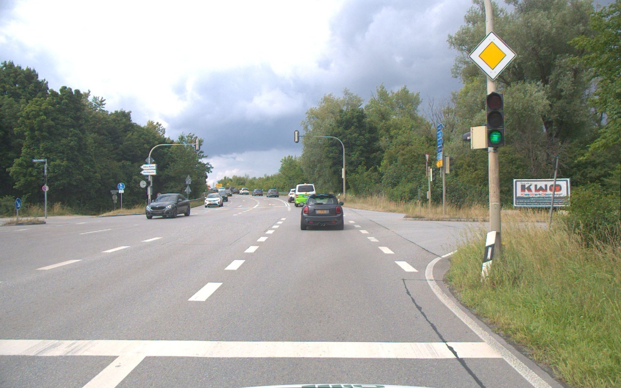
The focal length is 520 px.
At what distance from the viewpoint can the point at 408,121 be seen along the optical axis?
60874 millimetres

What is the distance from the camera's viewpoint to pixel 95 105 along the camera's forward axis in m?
71.0

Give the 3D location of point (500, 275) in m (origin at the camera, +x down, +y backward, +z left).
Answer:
(1.20, -7.81, -2.77)

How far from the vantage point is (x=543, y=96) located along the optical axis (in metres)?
37.7

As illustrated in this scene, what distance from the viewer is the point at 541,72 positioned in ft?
137

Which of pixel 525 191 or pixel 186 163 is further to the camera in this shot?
pixel 186 163

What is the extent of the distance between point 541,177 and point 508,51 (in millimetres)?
36216

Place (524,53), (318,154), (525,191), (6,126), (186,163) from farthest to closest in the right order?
1. (186,163)
2. (318,154)
3. (6,126)
4. (525,191)
5. (524,53)

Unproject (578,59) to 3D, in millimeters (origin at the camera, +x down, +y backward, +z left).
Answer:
(-3278, -13686, -6882)

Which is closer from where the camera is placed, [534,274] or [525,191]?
[534,274]

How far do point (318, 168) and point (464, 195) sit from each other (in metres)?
32.2

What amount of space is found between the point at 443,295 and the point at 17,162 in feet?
151

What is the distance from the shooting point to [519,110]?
131 feet

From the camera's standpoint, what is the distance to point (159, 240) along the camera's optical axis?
16730 millimetres

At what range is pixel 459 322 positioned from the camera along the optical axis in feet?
20.8

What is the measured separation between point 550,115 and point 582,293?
38.0m

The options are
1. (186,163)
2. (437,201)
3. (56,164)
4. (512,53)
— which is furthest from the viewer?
(186,163)

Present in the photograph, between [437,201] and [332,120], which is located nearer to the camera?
[437,201]

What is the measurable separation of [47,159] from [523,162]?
39.2 m

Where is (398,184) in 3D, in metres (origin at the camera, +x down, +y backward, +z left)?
(-0.49, -41.43, -6.56)

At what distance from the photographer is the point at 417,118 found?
74635 mm

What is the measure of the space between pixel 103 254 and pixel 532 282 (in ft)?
32.9

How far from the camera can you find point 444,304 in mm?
7335
